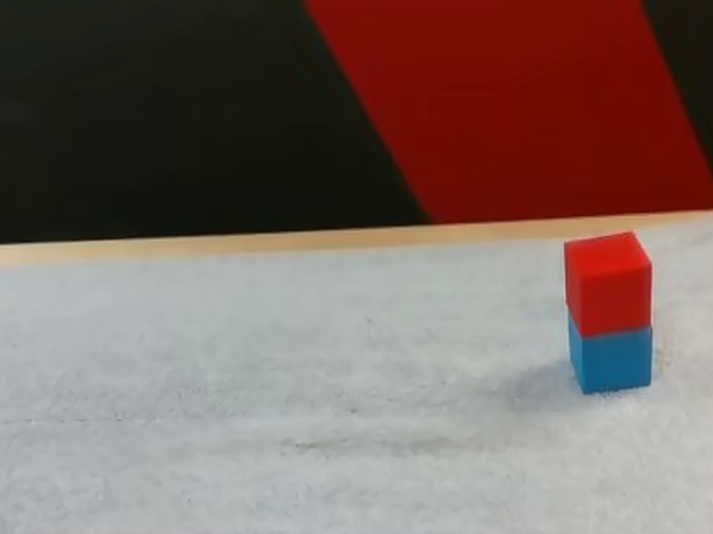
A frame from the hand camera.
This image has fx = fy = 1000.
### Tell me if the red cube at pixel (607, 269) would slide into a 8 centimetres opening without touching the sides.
yes

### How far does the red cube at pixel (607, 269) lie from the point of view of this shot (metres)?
about 0.526 metres

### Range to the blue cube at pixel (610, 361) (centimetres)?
about 55.6 centimetres

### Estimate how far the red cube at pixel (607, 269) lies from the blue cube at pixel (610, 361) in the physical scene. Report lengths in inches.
about 2.2 inches

